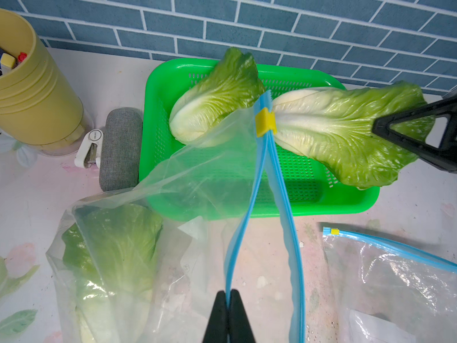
The breadth of the small white clip is about 38 mm.
Between the smaller cabbage at (x=229, y=91) and the green basket, the one closer to the camera is the smaller cabbage.
Between the small white clip and the bag at (x=147, y=247), the greater distance from the camera belongs to the small white clip.
Measured along its longest side, the small white clip is about 61 mm.
